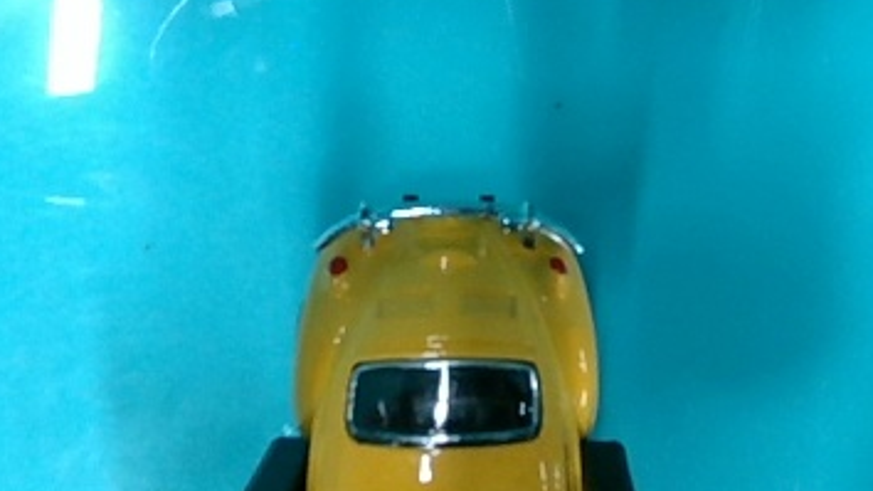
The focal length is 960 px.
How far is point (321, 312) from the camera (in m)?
0.156
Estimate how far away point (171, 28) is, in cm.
16.1
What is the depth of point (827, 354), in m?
0.197
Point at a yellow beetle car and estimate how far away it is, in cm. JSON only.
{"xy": [445, 366], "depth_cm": 13.9}
